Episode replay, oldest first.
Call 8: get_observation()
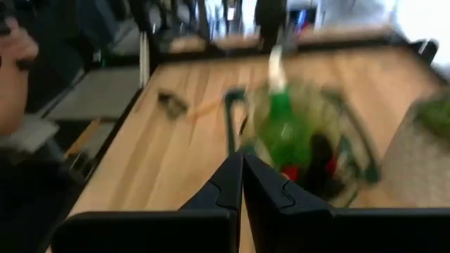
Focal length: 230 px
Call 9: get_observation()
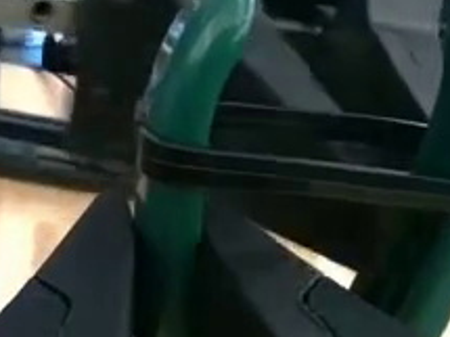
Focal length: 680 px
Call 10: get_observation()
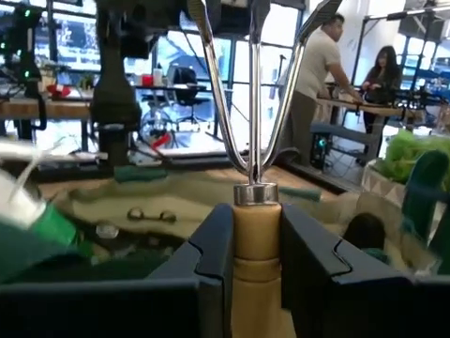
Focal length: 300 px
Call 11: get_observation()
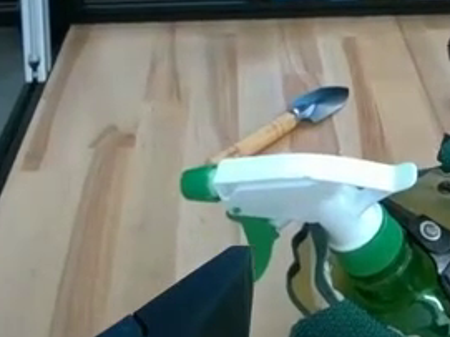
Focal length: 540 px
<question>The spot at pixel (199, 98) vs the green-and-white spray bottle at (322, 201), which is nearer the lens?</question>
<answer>the green-and-white spray bottle at (322, 201)</answer>
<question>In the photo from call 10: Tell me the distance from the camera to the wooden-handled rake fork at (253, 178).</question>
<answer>approximately 10.0 cm</answer>
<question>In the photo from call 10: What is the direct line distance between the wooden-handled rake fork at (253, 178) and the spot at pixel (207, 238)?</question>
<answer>approximately 3.1 cm</answer>
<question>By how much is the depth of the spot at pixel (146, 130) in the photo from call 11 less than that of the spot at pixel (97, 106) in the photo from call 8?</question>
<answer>175.5 cm</answer>
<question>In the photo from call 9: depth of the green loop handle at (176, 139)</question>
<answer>approximately 9.0 cm</answer>
